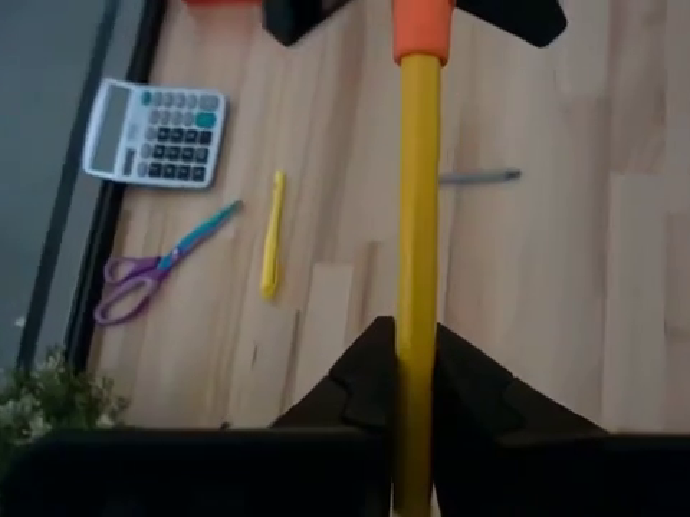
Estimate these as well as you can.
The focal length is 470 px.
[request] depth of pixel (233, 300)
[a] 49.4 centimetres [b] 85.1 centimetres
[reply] [a]
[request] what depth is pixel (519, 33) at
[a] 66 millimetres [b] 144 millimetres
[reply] [b]
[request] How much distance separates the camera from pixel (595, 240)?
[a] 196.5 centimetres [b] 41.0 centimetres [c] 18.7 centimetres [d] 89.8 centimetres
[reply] [b]
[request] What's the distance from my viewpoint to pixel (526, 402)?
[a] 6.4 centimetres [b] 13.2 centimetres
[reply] [a]
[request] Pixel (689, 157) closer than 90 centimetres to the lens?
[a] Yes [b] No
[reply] [a]
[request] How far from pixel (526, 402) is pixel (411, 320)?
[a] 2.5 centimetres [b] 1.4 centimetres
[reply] [a]
